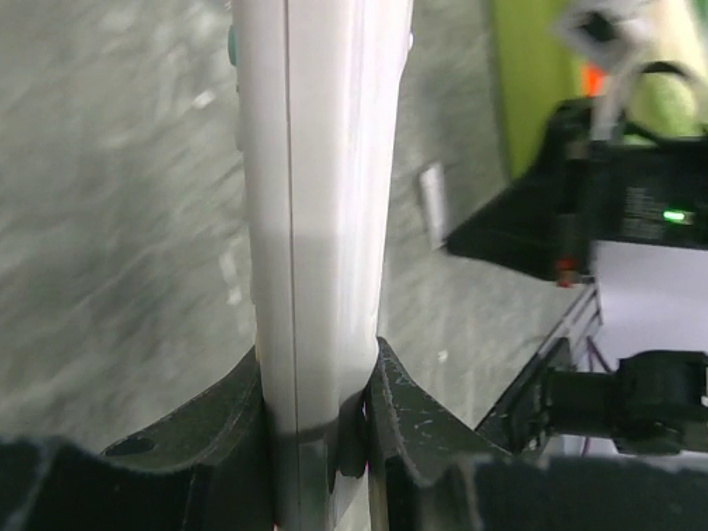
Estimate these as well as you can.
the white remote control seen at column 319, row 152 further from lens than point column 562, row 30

no

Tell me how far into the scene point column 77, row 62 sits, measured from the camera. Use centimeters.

18.9 centimeters.

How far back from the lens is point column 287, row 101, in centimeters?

The camera is 6.5 centimeters from point column 287, row 101.

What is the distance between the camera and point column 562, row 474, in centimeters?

About 3.3 centimeters.

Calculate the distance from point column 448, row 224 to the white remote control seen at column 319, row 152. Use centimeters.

I'd say 35.4 centimeters.

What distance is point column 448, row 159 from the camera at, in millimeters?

422 millimeters or so.

